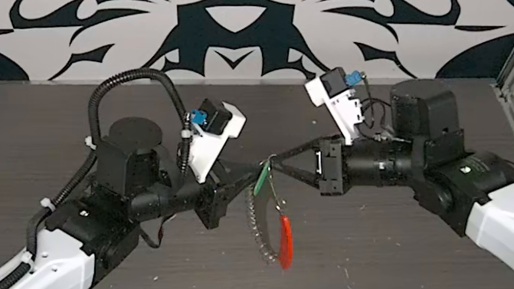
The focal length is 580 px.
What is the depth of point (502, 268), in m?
0.556
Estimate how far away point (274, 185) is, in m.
0.755
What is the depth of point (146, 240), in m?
0.698
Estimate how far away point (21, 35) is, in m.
1.200
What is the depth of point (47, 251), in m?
0.552
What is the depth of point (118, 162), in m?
0.586
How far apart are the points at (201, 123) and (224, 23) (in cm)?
57.3
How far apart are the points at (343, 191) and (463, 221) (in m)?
0.137
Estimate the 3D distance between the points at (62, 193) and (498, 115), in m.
0.988
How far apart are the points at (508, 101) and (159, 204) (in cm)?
96.7
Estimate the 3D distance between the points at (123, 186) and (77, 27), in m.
0.668
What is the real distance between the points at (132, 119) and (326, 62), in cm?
72.7
